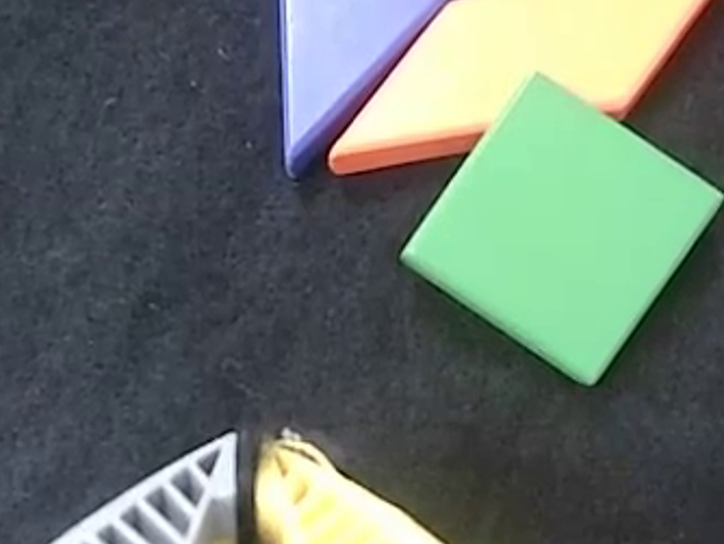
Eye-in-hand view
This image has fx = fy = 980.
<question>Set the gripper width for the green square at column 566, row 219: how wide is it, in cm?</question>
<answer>3.4 centimeters</answer>
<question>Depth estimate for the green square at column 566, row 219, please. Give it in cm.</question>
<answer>14.7 centimeters</answer>
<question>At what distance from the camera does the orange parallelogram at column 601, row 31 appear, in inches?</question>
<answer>6.2 inches</answer>
